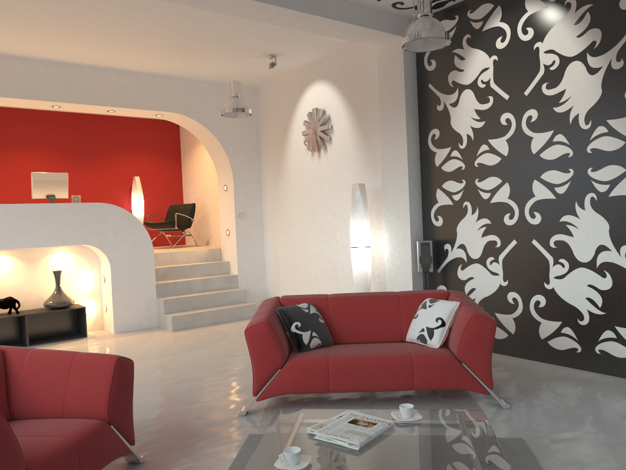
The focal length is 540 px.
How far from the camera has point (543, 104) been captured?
479cm

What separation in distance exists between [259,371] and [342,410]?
94cm

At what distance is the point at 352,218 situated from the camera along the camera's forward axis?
6180 millimetres

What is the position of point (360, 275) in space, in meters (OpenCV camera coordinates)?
(0.55, 0.46, 6.19)

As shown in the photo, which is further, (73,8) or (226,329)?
(226,329)

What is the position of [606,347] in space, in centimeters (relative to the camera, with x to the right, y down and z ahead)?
(242, 92, 447)

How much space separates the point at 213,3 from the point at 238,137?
367 cm

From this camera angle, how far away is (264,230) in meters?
8.59

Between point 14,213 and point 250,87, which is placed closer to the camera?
point 14,213

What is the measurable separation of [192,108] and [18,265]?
3.17 m

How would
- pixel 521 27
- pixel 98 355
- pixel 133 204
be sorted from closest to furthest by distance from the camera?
pixel 98 355 → pixel 521 27 → pixel 133 204

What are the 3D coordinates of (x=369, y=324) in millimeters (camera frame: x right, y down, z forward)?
(464, 729, 4444)

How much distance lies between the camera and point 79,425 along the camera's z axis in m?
2.75

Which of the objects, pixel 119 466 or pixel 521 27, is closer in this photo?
pixel 119 466

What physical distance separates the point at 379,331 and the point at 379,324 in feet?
0.21

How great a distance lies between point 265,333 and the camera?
3857 millimetres

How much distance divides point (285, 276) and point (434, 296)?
12.9 feet

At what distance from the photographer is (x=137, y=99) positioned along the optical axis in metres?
7.40

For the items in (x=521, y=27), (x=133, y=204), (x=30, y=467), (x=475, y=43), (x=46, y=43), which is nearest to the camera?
(x=30, y=467)

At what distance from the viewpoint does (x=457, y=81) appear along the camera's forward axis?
551cm

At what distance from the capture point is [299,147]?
25.3 feet

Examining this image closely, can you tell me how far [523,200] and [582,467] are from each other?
266 centimetres

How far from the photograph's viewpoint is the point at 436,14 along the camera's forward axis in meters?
5.67
